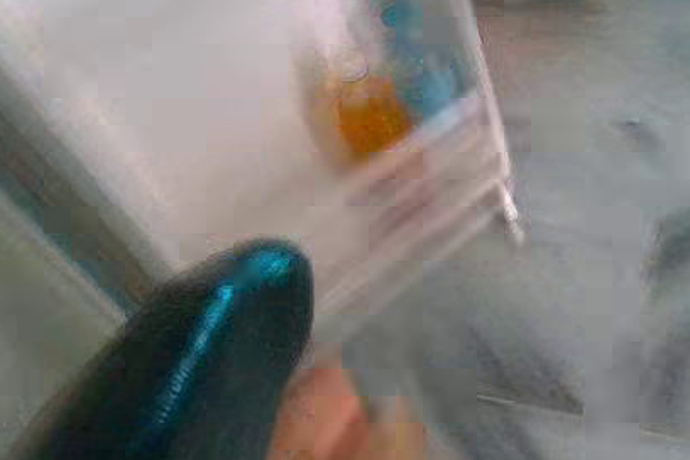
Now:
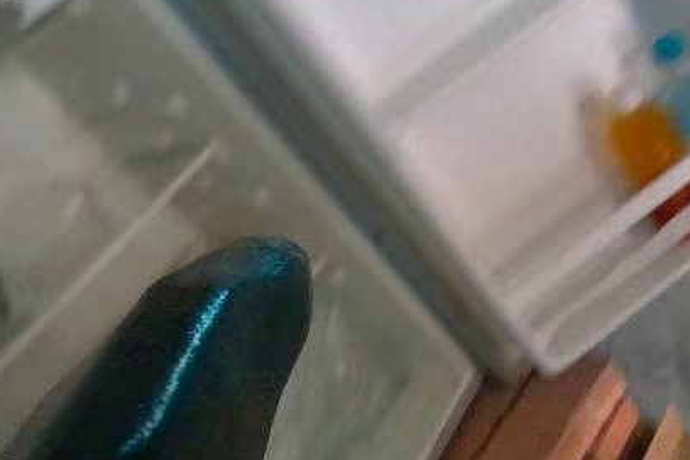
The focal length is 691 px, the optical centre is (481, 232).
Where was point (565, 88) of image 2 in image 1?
[283, 44]
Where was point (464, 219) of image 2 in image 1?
[156, 184]
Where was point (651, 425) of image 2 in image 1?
[376, 412]
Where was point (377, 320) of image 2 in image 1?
[45, 305]
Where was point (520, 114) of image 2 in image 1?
[227, 67]
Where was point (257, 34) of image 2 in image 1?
out of view
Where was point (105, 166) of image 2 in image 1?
out of view
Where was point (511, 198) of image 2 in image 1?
[216, 164]
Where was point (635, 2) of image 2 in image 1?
out of view
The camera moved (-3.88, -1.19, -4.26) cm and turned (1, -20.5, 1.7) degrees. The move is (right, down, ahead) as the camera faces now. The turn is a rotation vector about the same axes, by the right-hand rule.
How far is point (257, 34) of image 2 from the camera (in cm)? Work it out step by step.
Same point in image 1: out of view, so can't triangulate
Estimated depth ≈ 52.9 cm
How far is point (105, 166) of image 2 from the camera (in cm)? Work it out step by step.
Same point in image 1: out of view, so can't triangulate
Estimated depth ≈ 71.1 cm
